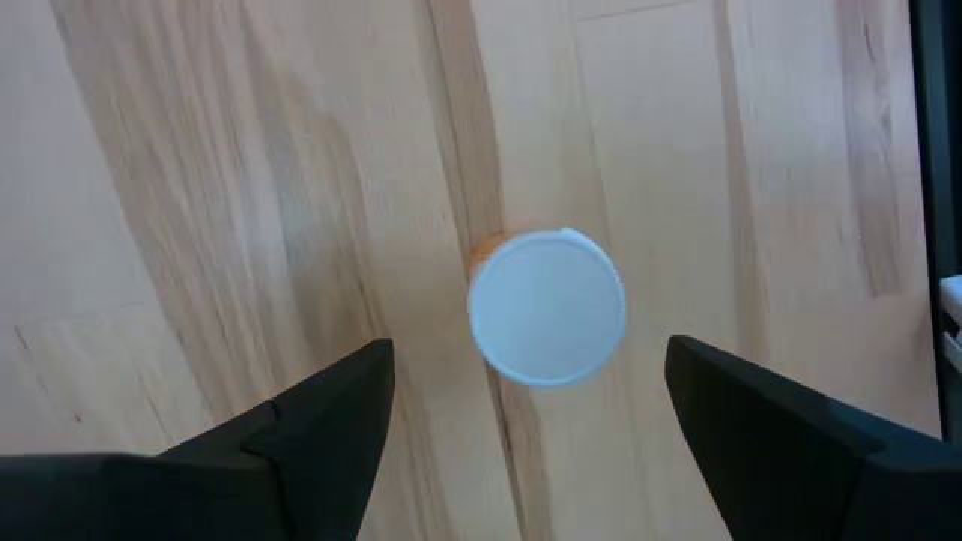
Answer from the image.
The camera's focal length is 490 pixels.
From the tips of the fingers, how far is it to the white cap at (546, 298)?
Around 36 mm, I'd say.

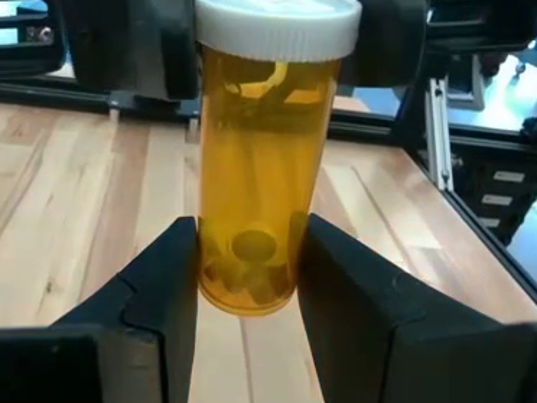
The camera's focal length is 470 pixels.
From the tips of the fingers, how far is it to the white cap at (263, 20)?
Around 57 mm, I'd say.

